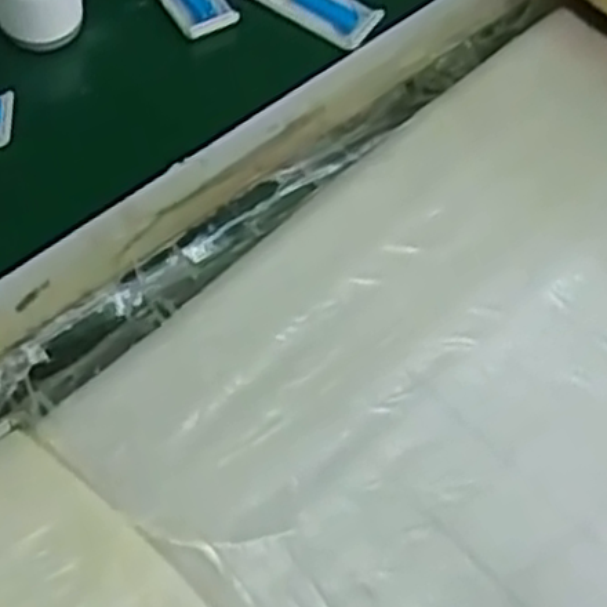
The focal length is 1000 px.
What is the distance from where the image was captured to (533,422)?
0.592 metres

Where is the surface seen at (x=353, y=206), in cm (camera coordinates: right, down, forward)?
(3.0, -6.1, 64.2)

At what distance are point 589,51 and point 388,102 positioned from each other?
0.502ft

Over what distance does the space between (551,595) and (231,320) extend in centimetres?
23.2

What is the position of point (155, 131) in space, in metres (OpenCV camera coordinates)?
(-0.103, -0.118, 0.692)

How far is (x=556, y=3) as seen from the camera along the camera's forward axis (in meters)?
0.754

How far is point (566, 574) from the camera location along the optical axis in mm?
558

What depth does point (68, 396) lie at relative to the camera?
552 millimetres

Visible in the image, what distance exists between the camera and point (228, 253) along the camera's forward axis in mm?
617

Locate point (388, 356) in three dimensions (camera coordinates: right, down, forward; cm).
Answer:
(4.8, 3.2, 59.5)

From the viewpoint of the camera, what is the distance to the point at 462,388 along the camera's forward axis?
23.35 inches

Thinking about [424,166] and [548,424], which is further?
[424,166]

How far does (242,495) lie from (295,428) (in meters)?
0.050

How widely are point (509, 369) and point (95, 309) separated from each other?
0.811ft

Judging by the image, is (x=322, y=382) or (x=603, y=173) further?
(x=603, y=173)

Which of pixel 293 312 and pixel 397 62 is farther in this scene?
pixel 397 62

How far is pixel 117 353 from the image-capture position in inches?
22.48

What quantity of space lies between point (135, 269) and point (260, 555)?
0.187 meters

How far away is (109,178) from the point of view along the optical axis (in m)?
0.690

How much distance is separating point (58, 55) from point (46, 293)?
20.3 cm

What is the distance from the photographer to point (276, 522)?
0.540 metres
